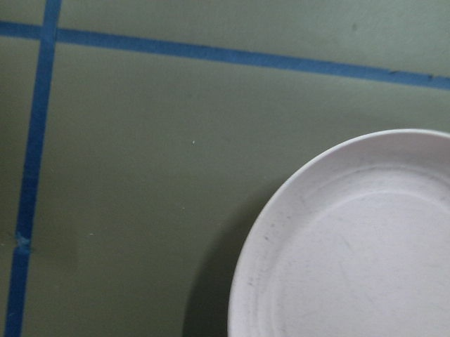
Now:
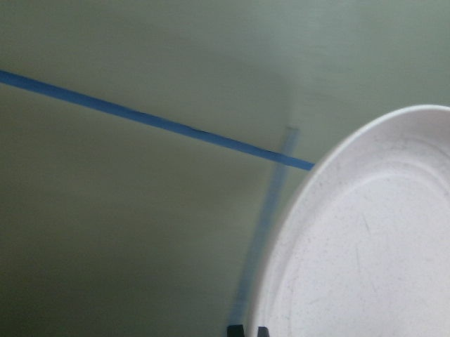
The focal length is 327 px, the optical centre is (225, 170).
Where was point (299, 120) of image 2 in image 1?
out of view
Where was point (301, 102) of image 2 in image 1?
out of view
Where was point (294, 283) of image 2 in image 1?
moved
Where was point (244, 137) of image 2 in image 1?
out of view
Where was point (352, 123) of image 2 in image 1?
out of view
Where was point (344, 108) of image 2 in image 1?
out of view
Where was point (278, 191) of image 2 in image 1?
out of view
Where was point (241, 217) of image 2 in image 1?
out of view
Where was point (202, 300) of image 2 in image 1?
out of view
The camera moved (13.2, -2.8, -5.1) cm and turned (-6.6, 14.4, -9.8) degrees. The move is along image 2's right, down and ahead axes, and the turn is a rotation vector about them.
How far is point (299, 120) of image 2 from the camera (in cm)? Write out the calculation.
Match in image 1: out of view, so can't triangulate
Estimated depth ≈ 35.6 cm
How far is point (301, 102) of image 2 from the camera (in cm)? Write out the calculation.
Match in image 1: out of view, so can't triangulate
Estimated depth ≈ 35.4 cm
